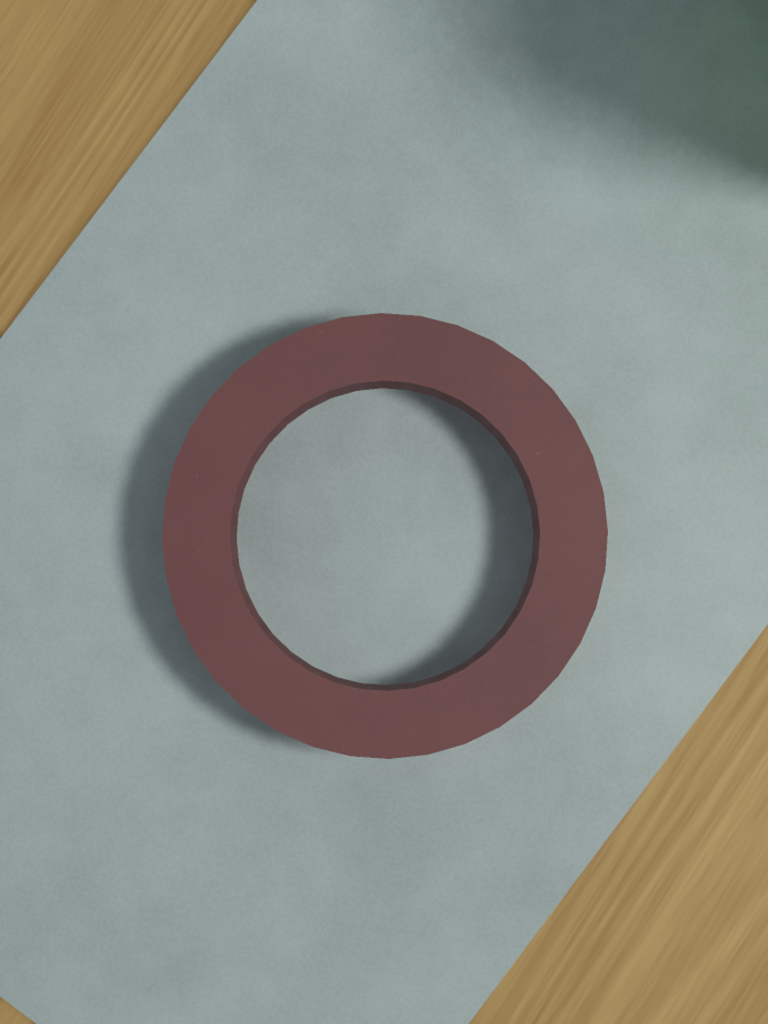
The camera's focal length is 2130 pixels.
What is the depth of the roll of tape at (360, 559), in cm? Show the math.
Actual span ≈ 10.9 cm
Edges: (228, 692), (541, 379)
Span in the image = √((541 − 228)² + (692 − 379)²) = 443 px
Distance from the camera = focal length × actual span / span in the image = 2130 × 10.9 / 443 = 52.4 cm
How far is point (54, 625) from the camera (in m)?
0.545
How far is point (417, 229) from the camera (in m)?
0.547
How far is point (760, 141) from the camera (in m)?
0.548
